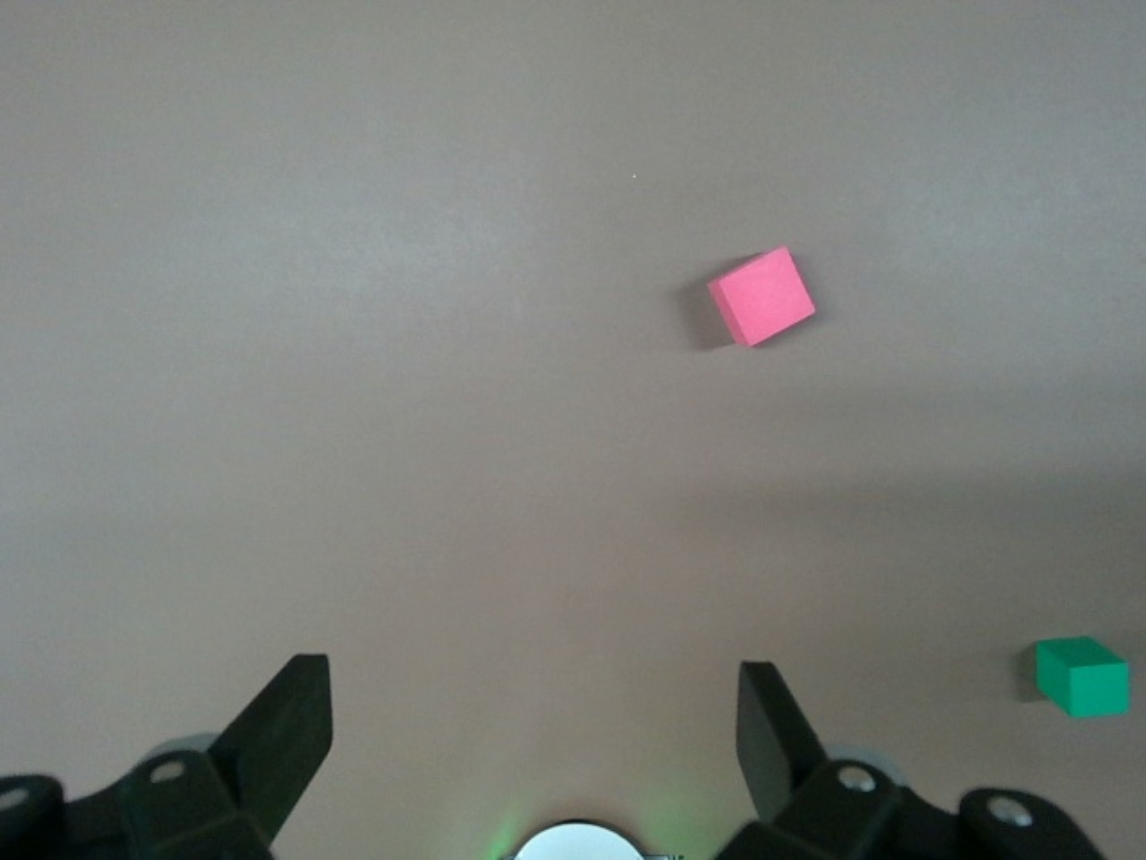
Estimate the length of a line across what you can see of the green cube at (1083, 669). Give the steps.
Real size ≈ 7.0 cm
Edge pixels: (1083, 638), (1083, 715)
Size in the image = 715 − 638 = 77 px
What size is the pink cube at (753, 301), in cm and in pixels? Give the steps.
Real size ≈ 6.7 cm
Edge pixels: (724, 316), (801, 278)
Size in the image = √((801 − 724)² + (316 − 278)²) = 86 px
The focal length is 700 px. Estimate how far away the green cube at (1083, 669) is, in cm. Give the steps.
Distance = focal length × real size ÷ size in the image = 700 × 7.0 ÷ 77 = 63.6 cm
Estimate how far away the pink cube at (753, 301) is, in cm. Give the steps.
Distance = focal length × real size ÷ size in the image = 700 × 6.7 ÷ 86 = 54.5 cm
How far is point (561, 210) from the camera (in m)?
0.604
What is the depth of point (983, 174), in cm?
58.4
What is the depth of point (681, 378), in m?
0.626
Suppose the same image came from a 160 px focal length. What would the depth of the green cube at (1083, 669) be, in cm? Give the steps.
Distance = focal length × real size ÷ size in the image = 160 × 7.0 ÷ 77 = 14.5 cm
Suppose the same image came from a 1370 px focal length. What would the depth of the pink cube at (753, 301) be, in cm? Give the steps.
Distance = focal length × real size ÷ size in the image = 1370 × 6.7 ÷ 86 = 106.7 cm
